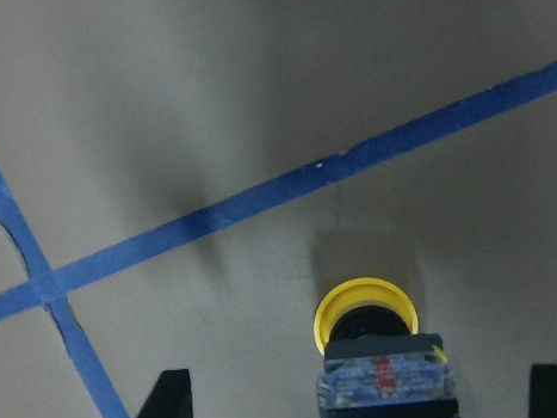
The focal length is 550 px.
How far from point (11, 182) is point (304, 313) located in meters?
0.118

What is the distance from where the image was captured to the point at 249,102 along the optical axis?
196 mm

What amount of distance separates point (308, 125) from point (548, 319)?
0.118 m

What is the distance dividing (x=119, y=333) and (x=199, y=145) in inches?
3.12

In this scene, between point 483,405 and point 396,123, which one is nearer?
point 396,123

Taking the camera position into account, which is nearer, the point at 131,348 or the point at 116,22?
the point at 116,22

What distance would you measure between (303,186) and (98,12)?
93 mm

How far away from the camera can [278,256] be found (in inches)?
8.18

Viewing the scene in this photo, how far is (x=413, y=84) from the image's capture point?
191 mm

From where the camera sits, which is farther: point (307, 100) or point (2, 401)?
point (2, 401)

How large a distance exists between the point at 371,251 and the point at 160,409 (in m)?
0.103

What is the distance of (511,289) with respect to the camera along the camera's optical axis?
0.206 meters

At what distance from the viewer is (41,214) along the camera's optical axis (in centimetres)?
20.8

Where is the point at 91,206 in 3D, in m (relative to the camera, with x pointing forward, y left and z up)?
(0.207, 0.068, 0.001)

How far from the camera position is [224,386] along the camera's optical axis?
0.220m

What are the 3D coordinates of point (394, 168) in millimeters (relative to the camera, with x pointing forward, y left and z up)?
(198, -42, 14)

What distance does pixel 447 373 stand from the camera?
14.8cm

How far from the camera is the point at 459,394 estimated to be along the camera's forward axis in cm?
21.7

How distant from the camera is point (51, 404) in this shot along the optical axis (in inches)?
8.86

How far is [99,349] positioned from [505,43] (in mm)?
187

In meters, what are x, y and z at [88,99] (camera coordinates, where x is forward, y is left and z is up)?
(0.198, 0.067, 0.039)
